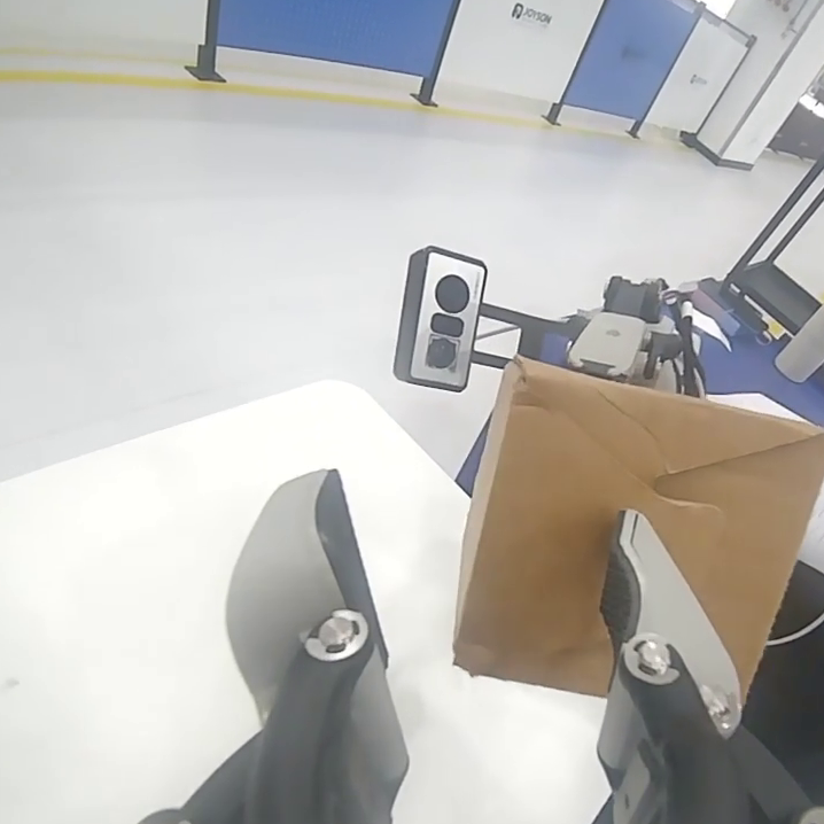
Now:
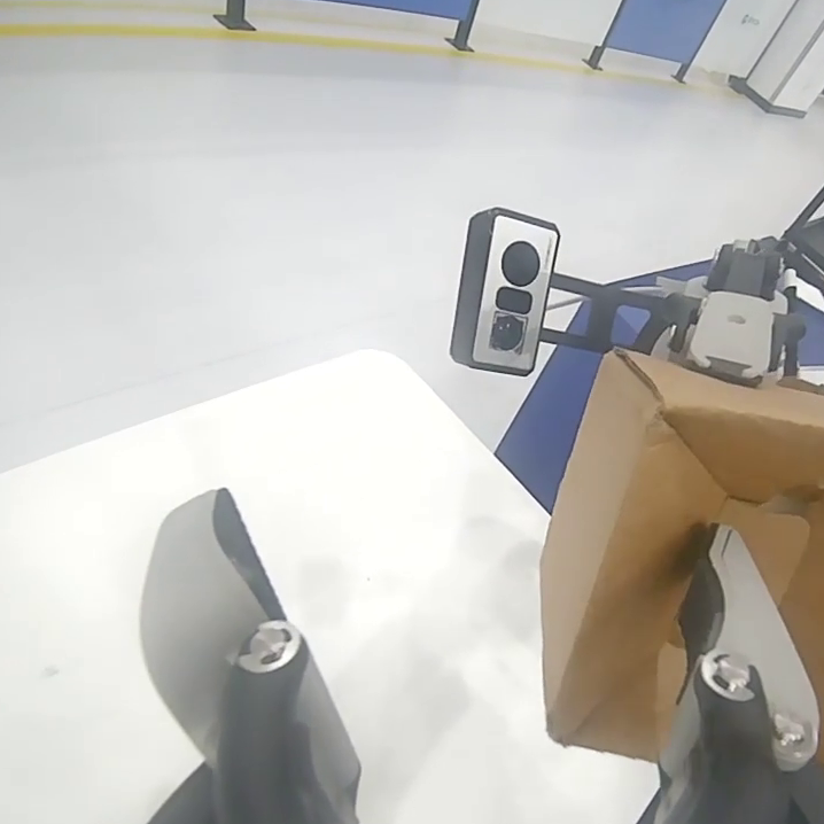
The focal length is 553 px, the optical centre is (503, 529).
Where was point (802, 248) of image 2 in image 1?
[745, 290]
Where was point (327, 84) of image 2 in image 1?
[296, 134]
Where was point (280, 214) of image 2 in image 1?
[248, 256]
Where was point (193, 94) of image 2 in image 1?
[163, 141]
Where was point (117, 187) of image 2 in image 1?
[86, 229]
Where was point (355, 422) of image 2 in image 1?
[316, 450]
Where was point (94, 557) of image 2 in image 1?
[57, 576]
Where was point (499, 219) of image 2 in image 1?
[433, 256]
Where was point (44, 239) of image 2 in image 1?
[11, 277]
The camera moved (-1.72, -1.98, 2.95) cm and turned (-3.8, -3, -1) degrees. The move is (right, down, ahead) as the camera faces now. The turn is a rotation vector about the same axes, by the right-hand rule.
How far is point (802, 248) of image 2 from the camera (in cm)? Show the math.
In image 1: (745, 290)
Lens distortion: too large to triangulate
Depth by eye: about 133.6 cm
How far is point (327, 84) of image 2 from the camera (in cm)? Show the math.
In image 1: (296, 134)
Lens distortion: too large to triangulate
Depth by eye: about 246.2 cm
